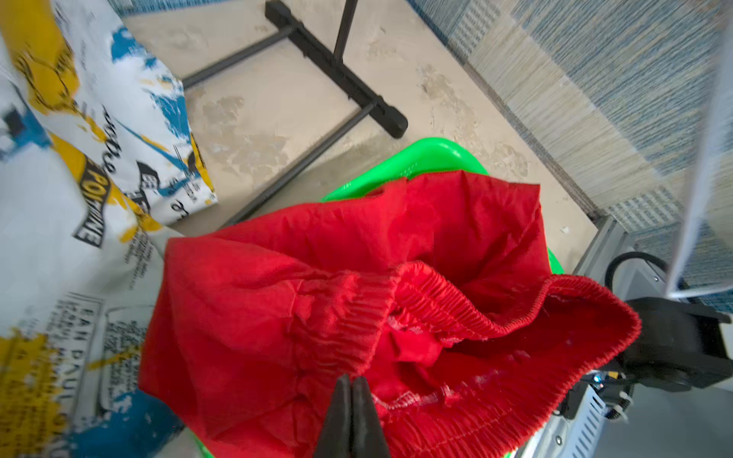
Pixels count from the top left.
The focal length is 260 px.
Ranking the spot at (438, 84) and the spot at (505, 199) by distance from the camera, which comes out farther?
The spot at (438, 84), by depth.
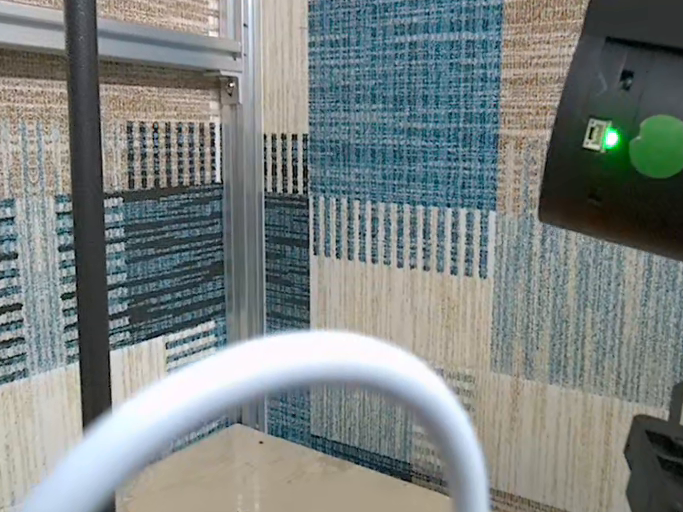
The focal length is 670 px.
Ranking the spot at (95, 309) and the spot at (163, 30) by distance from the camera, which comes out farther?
The spot at (163, 30), by depth.
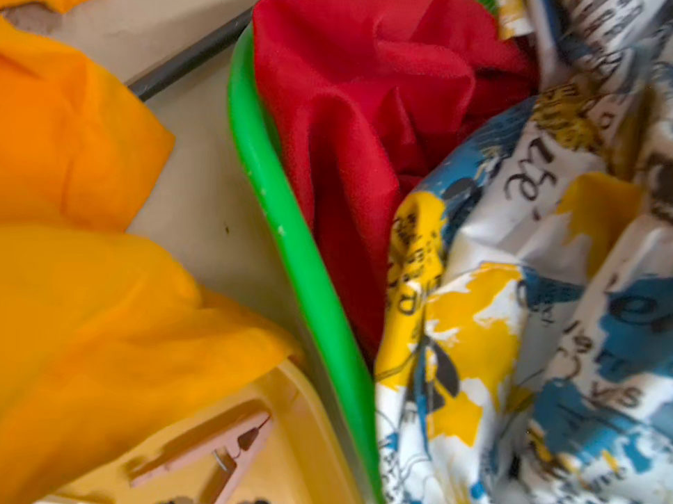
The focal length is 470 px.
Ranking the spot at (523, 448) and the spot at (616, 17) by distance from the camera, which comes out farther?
The spot at (616, 17), by depth.
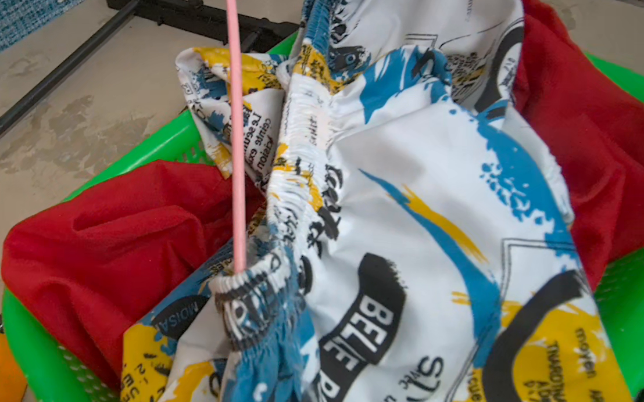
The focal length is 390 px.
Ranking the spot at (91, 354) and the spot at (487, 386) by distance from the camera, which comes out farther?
The spot at (91, 354), by depth.
